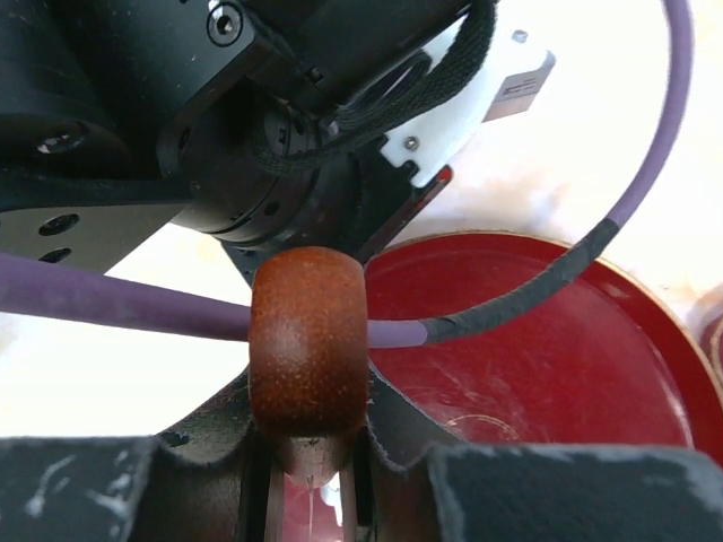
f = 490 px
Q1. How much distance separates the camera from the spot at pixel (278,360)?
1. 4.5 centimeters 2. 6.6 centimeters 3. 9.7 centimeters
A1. 2. 6.6 centimeters

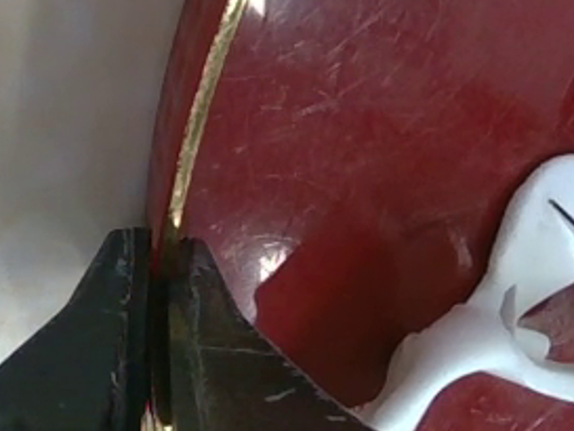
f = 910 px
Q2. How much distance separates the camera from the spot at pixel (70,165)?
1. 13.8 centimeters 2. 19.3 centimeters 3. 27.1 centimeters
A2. 1. 13.8 centimeters

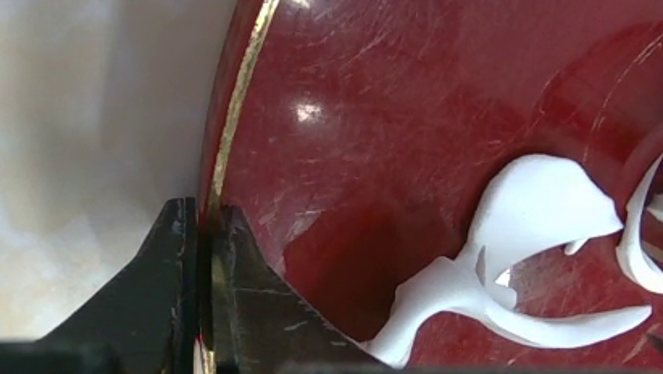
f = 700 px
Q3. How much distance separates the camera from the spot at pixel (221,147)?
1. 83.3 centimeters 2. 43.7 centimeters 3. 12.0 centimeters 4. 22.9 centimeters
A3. 3. 12.0 centimeters

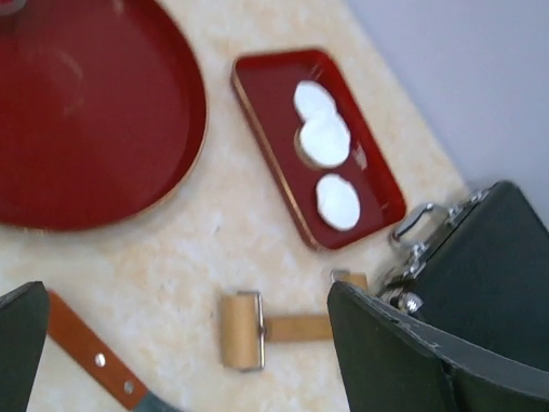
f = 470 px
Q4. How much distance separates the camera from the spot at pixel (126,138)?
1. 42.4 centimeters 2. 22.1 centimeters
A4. 1. 42.4 centimeters

